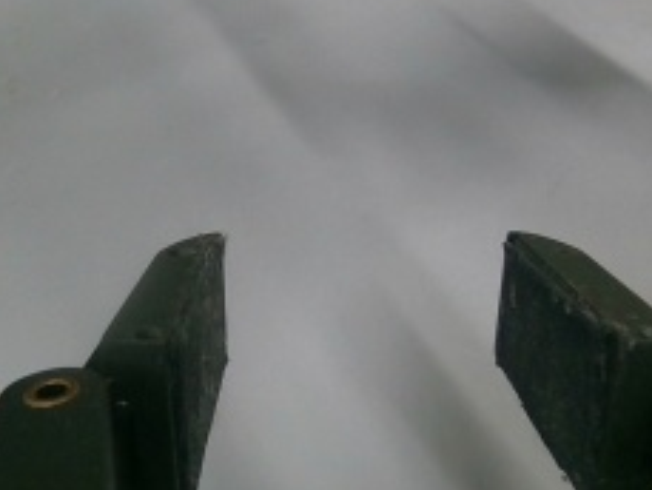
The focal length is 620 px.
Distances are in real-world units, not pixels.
(1) What's the spatial distance between the spot at (214, 109) and the spot at (4, 274)? Reply in plain English.
Solution: The distance from the spot at (214, 109) to the spot at (4, 274) is 0.087 metres.
(2) Less than 0.12 metres between the lens and the spot at (72, 306)? True or false?
Solution: false
(3) what's the real distance the spot at (311, 27) to the spot at (300, 89)
Reply in plain English.
Solution: The spot at (311, 27) and the spot at (300, 89) sit about 0.030 metres from each other.
(4) Is the camera more than 0.34 metres away from the spot at (644, 197)? True or false?
Solution: false
(5) In the actual world, the spot at (448, 178) is how far from the spot at (644, 197)? Reply in plain English.
Solution: The distance of the spot at (448, 178) from the spot at (644, 197) is about 0.050 metres.
